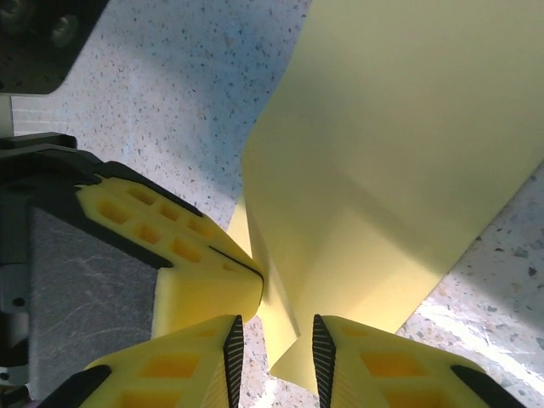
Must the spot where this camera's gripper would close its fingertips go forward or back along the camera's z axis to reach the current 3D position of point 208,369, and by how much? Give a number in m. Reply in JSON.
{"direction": "back", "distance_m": 0.031}

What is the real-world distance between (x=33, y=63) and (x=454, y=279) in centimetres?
14.1

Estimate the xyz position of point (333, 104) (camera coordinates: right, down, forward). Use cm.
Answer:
(2.3, -3.9, 12.7)

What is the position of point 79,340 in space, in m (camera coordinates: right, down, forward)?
(-0.052, 0.036, 0.088)

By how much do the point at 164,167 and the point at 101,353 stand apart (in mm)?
147

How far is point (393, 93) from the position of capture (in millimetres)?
111

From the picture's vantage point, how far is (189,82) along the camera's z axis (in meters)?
0.187

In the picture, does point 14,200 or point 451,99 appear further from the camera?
point 451,99

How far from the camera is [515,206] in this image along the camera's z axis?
93 millimetres

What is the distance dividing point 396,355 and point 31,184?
103 millimetres

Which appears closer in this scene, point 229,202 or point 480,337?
point 480,337

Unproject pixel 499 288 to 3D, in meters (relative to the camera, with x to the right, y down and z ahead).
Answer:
(0.068, 0.024, 0.099)

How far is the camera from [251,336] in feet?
0.599

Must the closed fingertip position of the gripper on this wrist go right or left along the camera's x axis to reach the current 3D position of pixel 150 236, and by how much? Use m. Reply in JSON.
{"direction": "left", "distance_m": 0.038}

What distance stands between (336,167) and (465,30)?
59mm

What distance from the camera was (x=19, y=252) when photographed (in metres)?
0.083

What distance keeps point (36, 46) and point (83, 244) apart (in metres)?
0.055

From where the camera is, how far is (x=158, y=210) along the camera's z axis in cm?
11.3

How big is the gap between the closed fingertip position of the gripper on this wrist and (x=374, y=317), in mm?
53

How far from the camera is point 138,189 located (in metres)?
0.117

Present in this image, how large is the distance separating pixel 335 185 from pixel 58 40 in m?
0.102

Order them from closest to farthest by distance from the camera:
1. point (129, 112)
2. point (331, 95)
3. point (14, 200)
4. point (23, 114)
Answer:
point (14, 200)
point (331, 95)
point (129, 112)
point (23, 114)

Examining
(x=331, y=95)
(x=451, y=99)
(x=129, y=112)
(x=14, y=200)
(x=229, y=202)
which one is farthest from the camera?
(x=129, y=112)

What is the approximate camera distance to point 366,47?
0.378 feet

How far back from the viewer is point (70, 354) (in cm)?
8.9

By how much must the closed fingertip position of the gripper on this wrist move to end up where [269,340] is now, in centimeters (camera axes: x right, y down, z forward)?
(-0.4, 3.3, 7.6)

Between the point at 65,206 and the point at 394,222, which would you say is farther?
the point at 394,222
